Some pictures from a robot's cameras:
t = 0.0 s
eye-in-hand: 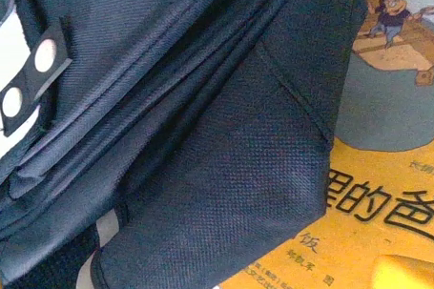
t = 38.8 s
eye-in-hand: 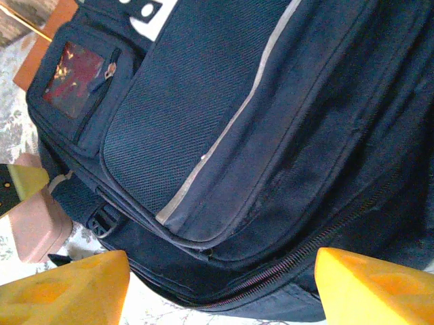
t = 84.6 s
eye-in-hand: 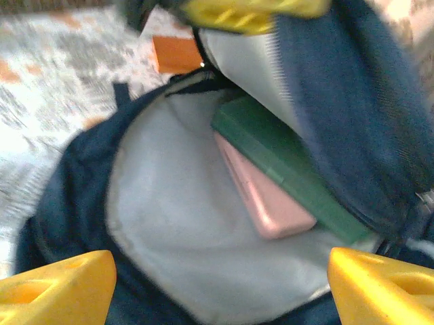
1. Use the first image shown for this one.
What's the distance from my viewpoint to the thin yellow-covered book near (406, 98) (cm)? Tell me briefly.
About 14.1cm from the camera.
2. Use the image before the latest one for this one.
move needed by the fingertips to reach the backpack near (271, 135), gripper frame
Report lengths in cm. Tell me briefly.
3.2cm right, 1.7cm up and 8.8cm forward.
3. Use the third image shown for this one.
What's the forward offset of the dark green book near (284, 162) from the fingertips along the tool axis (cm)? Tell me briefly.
Estimated 17.1cm.
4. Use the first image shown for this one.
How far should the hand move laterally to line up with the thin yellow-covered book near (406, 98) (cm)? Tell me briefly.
Probably 8.6cm right.
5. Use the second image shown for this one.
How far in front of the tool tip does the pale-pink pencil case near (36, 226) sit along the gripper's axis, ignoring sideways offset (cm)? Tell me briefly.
19.0cm in the pointing direction.
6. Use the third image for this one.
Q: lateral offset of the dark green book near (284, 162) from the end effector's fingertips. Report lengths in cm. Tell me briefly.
Should be 6.6cm right.
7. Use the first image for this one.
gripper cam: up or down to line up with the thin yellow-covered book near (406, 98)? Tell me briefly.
Up, toward the thin yellow-covered book near (406, 98).
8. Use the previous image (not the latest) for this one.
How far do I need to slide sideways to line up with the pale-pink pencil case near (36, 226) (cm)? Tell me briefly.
Estimate: 22.3cm left.
